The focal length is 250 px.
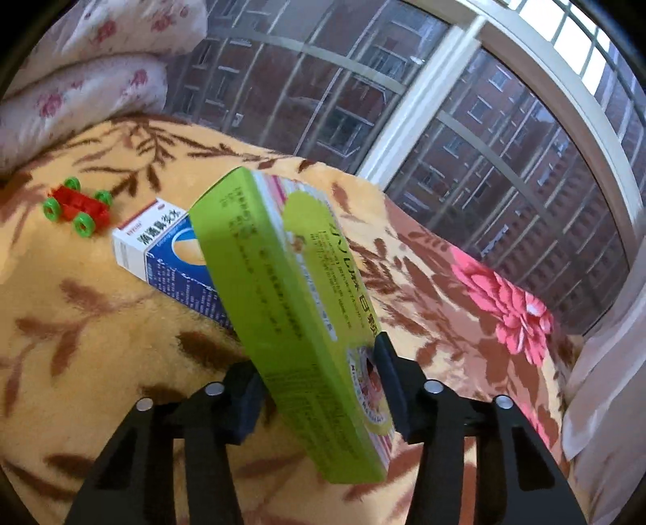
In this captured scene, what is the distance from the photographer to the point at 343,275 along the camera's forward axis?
11.6 centimetres

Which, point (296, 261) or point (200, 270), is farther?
point (200, 270)

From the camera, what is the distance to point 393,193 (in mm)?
515

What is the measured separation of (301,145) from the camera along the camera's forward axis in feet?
1.624

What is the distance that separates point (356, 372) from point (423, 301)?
21.8 cm

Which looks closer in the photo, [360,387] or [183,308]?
[360,387]

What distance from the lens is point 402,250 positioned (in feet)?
1.109

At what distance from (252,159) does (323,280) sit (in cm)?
30.6

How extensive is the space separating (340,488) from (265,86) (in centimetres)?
65.4

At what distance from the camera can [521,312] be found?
405mm

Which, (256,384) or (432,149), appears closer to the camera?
(256,384)

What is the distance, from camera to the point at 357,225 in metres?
0.320

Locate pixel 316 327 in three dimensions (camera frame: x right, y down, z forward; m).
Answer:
(-0.003, 0.015, 0.079)

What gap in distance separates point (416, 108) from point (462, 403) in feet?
1.322

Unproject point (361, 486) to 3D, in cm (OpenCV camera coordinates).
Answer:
(2.3, 12.9, 11.5)

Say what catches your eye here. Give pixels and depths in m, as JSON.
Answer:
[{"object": "tilted green box", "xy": [291, 299], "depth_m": 0.077}]

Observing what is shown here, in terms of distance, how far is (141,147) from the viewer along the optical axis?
221mm

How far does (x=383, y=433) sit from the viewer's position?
0.099m
